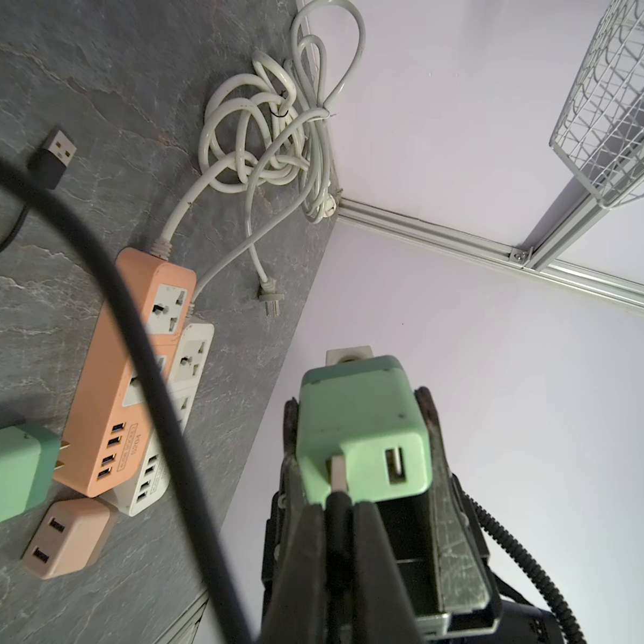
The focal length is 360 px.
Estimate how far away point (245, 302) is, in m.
0.45
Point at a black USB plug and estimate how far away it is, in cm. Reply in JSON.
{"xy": [52, 157], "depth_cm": 18.0}
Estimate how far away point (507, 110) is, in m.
0.44
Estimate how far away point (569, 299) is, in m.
0.71
